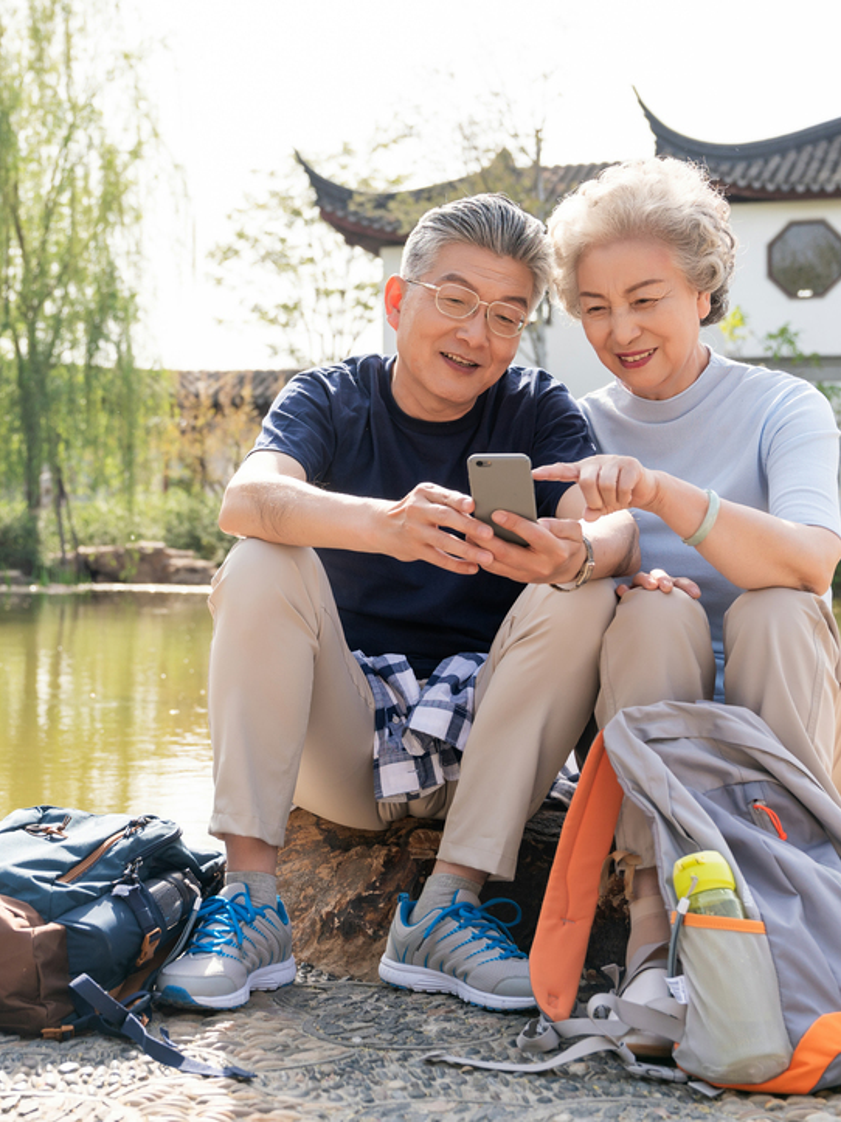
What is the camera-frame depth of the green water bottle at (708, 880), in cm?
146.2
